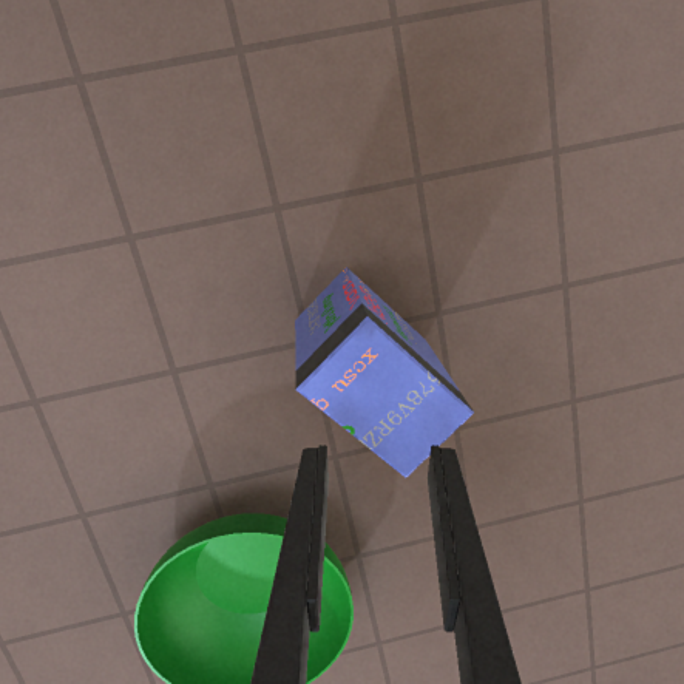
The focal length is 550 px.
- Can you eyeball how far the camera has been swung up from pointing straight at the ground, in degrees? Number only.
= 21
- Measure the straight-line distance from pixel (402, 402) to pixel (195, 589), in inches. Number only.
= 5.7
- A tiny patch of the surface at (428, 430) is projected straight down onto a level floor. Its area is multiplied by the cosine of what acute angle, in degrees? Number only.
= 0
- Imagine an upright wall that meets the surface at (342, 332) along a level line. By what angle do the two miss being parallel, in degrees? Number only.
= 1
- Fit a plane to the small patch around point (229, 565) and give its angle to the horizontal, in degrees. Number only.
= 0
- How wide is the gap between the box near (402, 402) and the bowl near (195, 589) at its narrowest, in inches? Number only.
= 2.2
